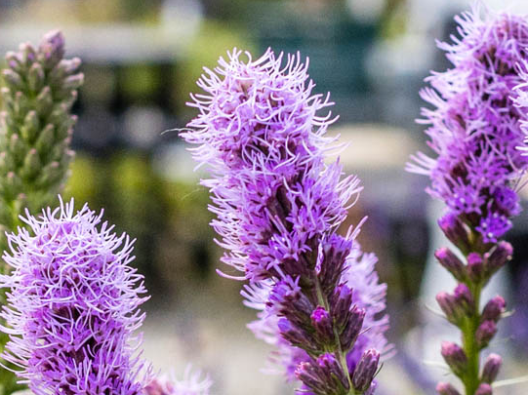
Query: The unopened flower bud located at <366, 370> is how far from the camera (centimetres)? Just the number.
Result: 41.3
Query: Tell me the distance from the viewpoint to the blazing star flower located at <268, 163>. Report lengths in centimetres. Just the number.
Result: 39.7
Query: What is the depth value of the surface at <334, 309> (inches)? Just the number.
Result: 16.1
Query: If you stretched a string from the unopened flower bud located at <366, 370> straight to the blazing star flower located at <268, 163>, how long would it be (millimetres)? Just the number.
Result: 63
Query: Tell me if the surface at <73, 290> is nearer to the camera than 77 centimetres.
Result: yes
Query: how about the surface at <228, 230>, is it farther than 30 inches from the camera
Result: no
